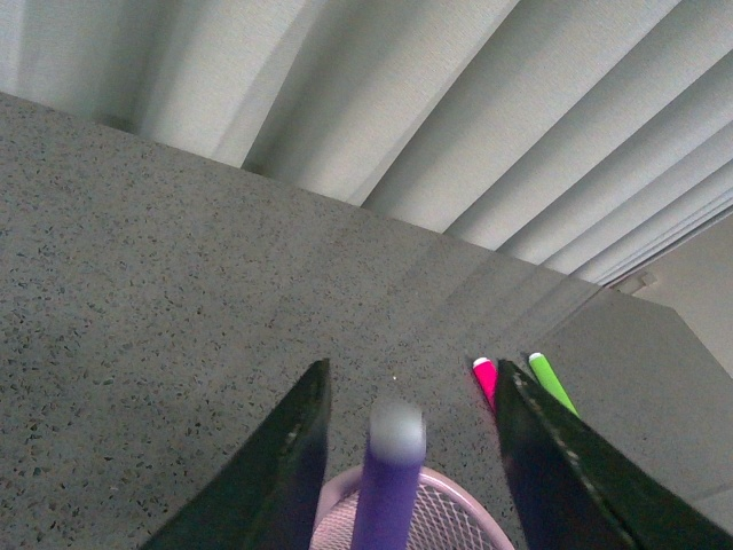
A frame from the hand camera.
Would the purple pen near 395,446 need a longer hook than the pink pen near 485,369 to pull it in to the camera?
no
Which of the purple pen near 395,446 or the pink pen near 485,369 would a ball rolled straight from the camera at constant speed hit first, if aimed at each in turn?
the purple pen
